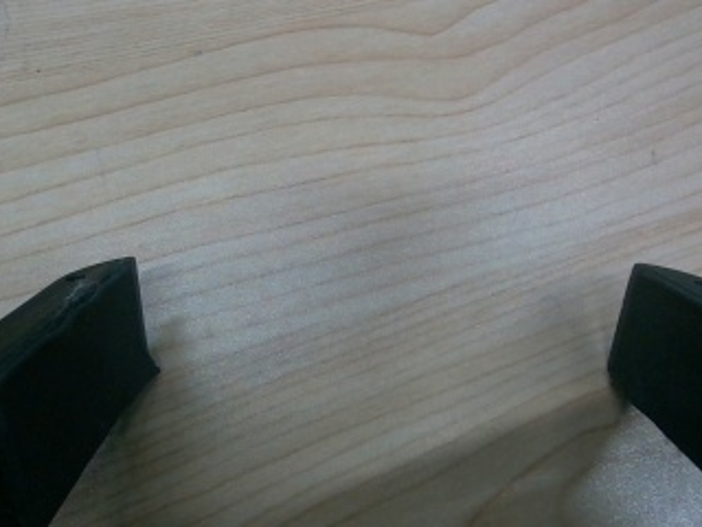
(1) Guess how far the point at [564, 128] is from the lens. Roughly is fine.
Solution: 123 mm.
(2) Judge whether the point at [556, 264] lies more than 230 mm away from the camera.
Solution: No.
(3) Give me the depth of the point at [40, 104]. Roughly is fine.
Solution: 121 mm.
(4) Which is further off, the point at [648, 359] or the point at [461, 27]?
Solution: The point at [461, 27].
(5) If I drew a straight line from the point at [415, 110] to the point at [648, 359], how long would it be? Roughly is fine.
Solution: 78 mm.
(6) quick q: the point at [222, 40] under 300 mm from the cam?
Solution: Yes.
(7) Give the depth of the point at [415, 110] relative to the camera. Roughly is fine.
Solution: 124 mm.
